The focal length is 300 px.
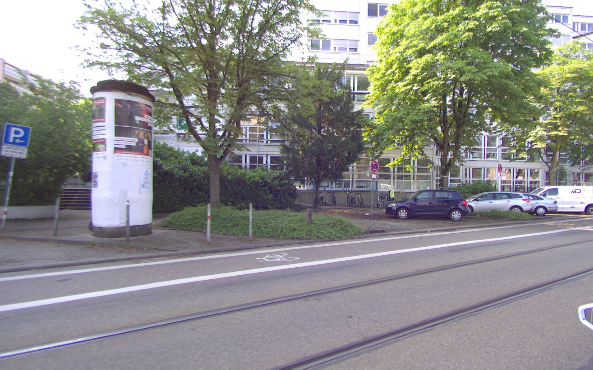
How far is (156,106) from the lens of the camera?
28.9ft

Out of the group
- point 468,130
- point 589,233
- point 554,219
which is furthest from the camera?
point 468,130

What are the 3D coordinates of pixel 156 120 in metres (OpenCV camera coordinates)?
(-4.14, -1.86, 8.84)

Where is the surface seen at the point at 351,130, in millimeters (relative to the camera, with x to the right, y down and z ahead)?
(3338, -3451, 19139)

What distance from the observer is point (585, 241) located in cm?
845

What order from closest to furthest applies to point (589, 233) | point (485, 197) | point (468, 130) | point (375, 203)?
1. point (589, 233)
2. point (468, 130)
3. point (485, 197)
4. point (375, 203)

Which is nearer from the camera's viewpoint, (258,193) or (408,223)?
(408,223)

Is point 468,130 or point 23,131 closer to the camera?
point 23,131

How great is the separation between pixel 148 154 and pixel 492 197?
19.5 metres

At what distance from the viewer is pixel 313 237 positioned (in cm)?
911

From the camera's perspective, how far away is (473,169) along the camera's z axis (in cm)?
3700

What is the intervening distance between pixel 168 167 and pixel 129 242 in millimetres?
2261

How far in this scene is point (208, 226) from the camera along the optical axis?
10.4 m

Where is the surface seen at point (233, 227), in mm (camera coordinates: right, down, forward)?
(-2184, 1296, 10097)

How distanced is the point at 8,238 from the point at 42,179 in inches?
176

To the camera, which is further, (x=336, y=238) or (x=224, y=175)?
(x=224, y=175)

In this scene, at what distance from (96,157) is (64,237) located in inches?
173

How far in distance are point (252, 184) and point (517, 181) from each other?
36.3 m

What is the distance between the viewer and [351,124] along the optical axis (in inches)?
778

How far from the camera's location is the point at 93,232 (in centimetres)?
869

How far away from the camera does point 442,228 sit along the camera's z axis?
11.6 meters

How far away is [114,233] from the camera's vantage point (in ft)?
27.8

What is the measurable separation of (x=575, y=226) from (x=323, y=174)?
1149cm
